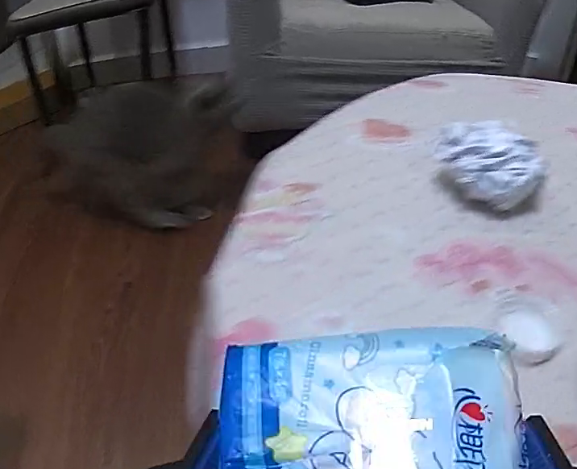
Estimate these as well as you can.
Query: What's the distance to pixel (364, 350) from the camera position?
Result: About 10.7 cm from the camera.
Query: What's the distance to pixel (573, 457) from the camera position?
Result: About 14.2 cm from the camera.
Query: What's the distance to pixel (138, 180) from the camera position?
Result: About 105.3 cm from the camera.
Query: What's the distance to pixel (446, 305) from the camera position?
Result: About 19.8 cm from the camera.
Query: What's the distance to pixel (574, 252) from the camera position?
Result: About 22.0 cm from the camera.
